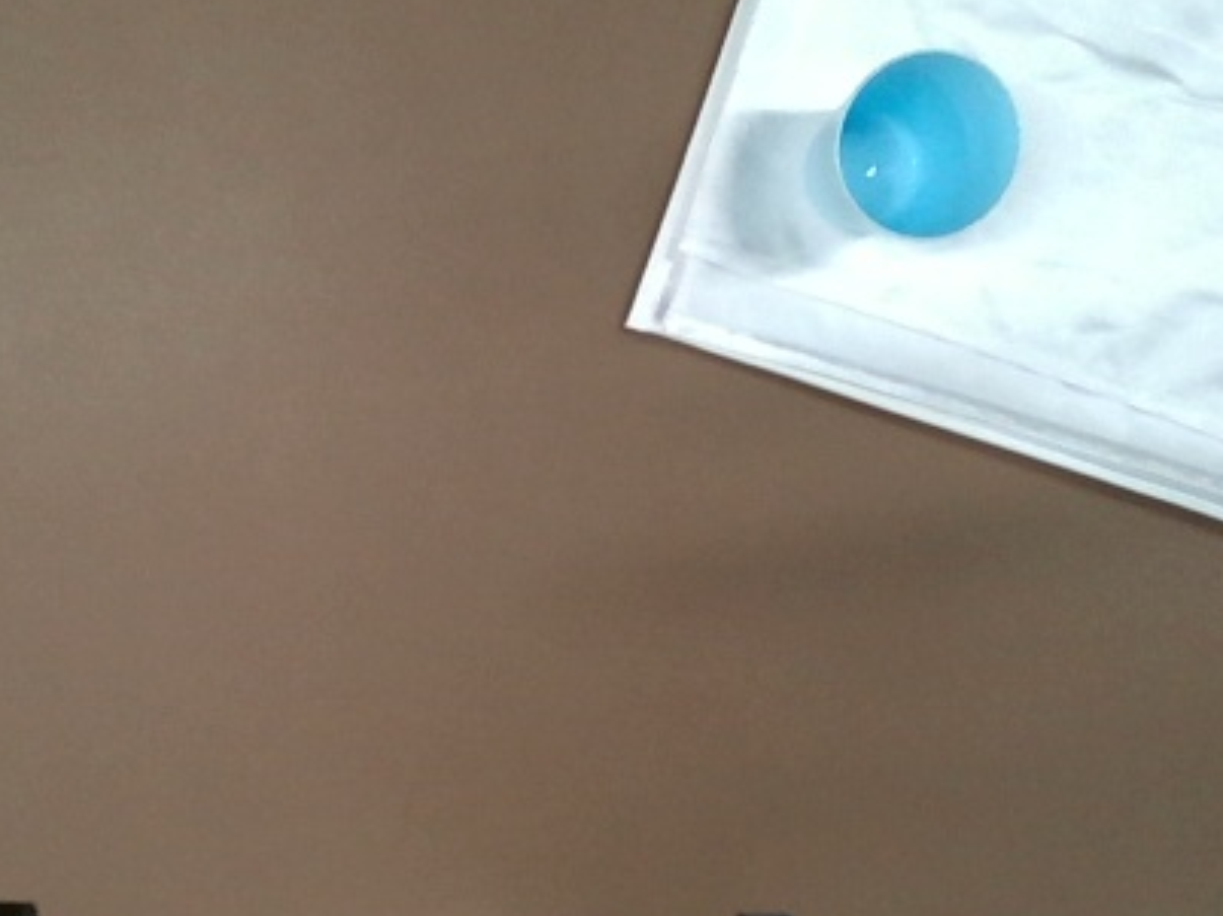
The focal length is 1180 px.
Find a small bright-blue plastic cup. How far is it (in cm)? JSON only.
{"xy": [929, 132], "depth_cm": 50.4}
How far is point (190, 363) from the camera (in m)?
0.579
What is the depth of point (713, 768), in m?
0.612
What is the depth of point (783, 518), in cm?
58.9
